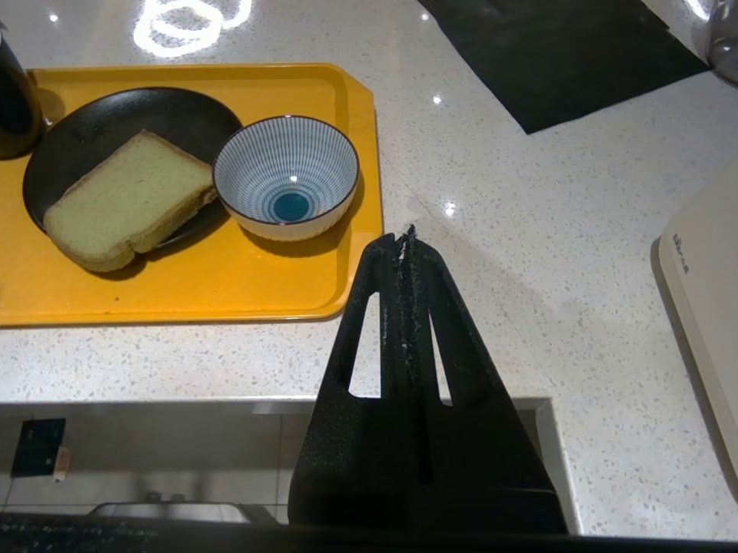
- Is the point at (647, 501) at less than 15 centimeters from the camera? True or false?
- false
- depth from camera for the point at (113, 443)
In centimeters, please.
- 107.2 centimeters
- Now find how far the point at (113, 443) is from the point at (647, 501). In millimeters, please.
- 1079 millimeters
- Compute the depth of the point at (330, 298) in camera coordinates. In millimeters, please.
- 400 millimeters
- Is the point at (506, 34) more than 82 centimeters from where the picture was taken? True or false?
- false
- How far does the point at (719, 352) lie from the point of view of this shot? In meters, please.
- 0.344 meters
